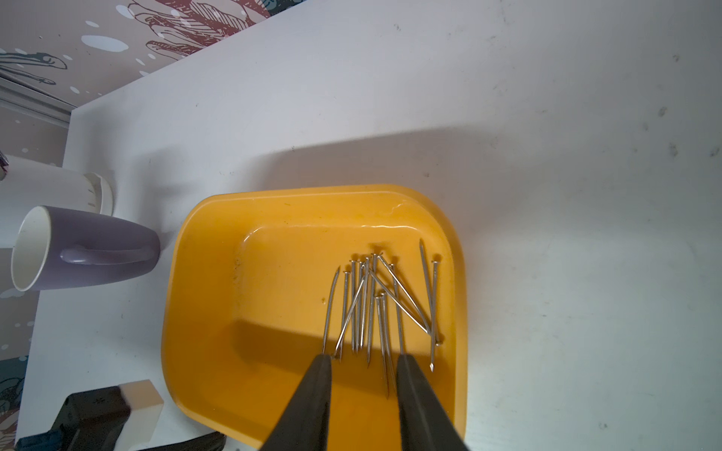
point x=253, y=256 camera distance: 26.9 centimeters
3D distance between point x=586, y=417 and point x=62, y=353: 65.7 centimeters
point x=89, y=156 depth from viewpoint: 44.6 centimeters
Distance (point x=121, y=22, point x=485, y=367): 57.6 centimeters
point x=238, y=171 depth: 30.0 centimeters
